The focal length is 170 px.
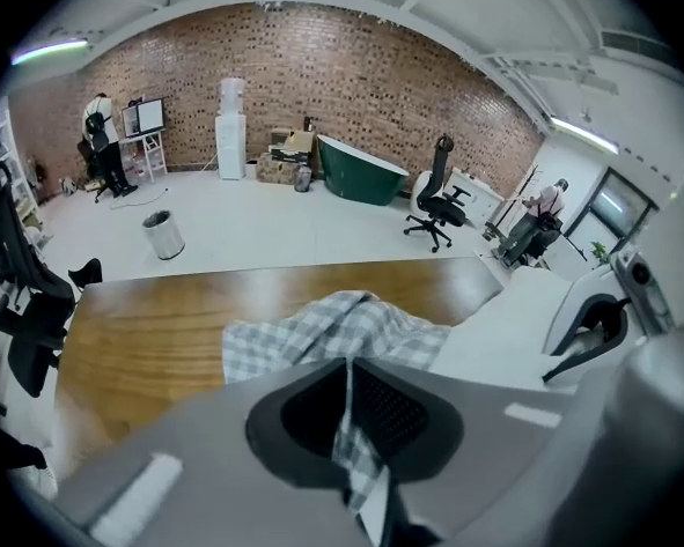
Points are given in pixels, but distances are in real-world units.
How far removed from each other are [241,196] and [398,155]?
230.6cm

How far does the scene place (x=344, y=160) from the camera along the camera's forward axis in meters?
1.827

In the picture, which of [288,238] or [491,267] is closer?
[288,238]

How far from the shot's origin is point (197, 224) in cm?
133.3

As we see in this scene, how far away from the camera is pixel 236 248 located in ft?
4.136

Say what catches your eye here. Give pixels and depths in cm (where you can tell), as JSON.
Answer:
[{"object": "white bin", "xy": [159, 234]}, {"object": "office chair", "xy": [436, 198], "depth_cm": 176.6}, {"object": "brick wall", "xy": [321, 89]}, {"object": "pale glossy floor", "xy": [273, 229], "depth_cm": 149.7}, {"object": "brown wooden table", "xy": [134, 345]}, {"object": "grey-and-white checked pillowcase", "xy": [321, 332]}]

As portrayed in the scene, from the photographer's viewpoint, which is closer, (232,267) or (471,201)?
(232,267)

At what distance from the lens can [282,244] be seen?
139.1 cm

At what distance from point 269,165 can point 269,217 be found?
0.931 metres

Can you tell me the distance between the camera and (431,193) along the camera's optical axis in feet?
5.724

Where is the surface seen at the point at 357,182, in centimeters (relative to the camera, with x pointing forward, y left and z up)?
(203.3, -17.9, 113.3)

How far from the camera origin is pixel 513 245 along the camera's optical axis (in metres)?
2.162

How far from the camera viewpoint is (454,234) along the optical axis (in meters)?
2.379

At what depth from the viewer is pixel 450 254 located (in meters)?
1.924

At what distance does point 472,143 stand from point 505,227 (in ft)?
6.812

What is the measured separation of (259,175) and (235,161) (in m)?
0.363

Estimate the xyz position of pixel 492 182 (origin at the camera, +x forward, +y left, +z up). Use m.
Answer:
(2.742, -3.140, 1.953)
